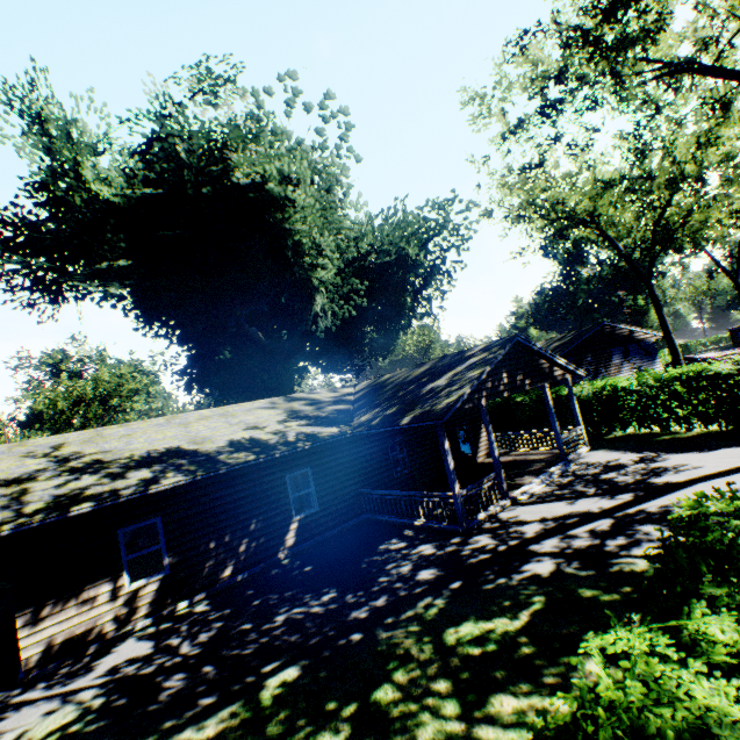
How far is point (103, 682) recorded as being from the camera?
781cm

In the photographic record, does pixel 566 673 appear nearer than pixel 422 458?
Yes

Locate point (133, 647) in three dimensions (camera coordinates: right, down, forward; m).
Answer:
(-5.73, 6.71, 8.98)

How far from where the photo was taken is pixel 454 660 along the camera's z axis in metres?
6.15

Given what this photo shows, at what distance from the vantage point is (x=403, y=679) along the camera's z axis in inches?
236

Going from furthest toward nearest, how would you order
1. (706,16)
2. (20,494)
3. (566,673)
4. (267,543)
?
1. (706,16)
2. (267,543)
3. (20,494)
4. (566,673)

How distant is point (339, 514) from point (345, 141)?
2269 centimetres

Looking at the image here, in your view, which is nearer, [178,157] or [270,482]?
[270,482]

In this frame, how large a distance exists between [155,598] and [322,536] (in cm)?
533

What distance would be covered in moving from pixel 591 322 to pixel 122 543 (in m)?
84.5

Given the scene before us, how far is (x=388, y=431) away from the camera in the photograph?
16713mm

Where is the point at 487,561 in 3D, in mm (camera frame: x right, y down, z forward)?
(2910, 4755, 9206)

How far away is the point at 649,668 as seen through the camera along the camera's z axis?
8.54ft

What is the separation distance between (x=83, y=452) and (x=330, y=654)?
1012 cm

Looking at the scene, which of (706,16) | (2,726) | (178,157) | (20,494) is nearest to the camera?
(2,726)

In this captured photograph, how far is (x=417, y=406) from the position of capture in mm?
12706

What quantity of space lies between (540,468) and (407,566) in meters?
8.87

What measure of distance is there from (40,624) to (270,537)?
5763mm

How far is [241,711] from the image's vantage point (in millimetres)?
6103

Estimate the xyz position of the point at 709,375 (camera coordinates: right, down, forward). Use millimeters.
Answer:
(13901, 241, 15212)

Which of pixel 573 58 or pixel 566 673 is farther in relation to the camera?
pixel 573 58

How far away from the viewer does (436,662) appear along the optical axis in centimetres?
619

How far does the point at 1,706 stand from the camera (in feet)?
25.5
